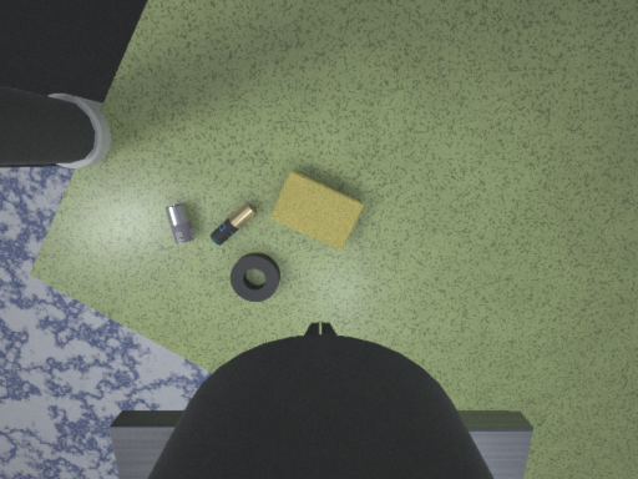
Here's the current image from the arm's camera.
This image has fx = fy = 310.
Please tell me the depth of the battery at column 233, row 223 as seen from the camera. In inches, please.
16.5 inches
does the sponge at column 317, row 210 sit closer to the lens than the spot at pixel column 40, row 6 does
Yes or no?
yes
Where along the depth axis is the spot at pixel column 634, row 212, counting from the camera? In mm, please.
428 millimetres
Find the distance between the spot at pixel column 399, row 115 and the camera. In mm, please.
403 millimetres
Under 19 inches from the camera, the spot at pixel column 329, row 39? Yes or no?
yes
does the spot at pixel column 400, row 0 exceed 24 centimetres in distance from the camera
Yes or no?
yes
